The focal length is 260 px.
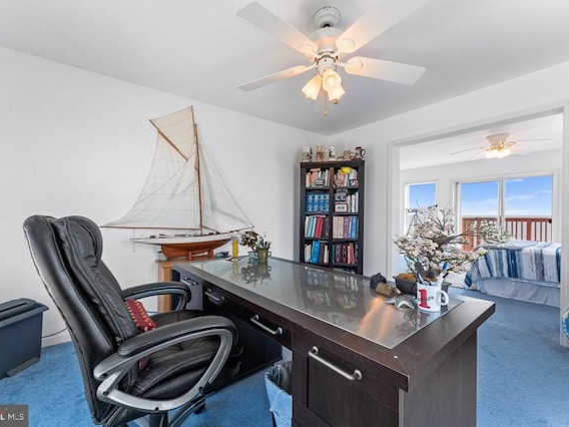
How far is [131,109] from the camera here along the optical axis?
8.26 feet

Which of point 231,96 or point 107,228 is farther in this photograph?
point 231,96

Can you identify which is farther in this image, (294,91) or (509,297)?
(509,297)

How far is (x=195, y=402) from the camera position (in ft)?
4.42

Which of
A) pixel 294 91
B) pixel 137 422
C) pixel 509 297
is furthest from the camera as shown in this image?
pixel 509 297

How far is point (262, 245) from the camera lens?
1993 millimetres

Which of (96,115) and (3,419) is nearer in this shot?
(3,419)

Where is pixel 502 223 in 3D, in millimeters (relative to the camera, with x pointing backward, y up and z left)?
(-5329, -189, -4377)

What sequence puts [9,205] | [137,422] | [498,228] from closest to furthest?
[498,228] → [137,422] → [9,205]

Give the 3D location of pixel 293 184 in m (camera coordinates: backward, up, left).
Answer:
(-3.79, 0.42, -0.12)

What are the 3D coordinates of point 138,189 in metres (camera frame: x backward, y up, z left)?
(-2.56, 0.24, 1.46)

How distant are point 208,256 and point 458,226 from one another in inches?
230

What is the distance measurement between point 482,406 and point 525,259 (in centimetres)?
275

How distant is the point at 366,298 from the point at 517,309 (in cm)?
320

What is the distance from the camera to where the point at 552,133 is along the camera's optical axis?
3.88 metres

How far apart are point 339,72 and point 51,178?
264cm

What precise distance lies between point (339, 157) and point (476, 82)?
68.2 inches

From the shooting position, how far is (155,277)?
264 centimetres

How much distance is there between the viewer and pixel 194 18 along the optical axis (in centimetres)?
167

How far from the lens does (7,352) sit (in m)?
1.71

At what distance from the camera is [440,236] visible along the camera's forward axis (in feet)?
3.35

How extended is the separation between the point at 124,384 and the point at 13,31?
97.9 inches

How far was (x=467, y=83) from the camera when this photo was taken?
2531mm
